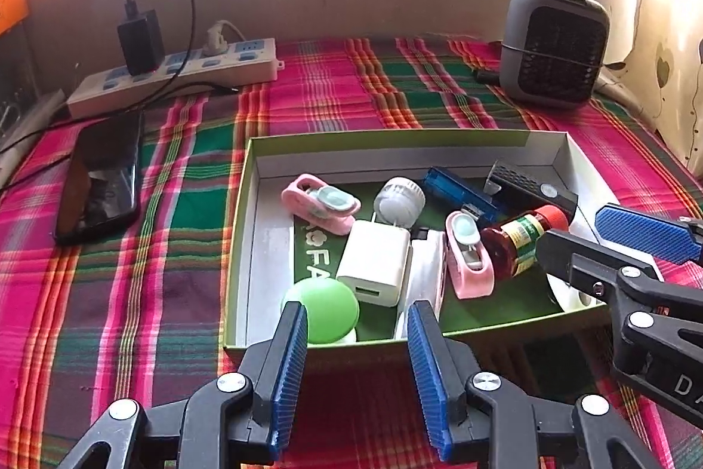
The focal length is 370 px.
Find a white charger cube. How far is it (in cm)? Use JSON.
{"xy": [374, 261], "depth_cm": 18.3}
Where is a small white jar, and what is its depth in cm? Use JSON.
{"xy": [400, 200], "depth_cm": 21.1}
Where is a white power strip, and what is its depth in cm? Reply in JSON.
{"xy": [219, 72], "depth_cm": 34.5}
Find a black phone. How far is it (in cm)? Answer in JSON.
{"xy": [101, 179], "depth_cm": 24.2}
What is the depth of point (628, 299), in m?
0.087
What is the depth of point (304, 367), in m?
0.152
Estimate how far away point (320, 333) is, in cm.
14.4
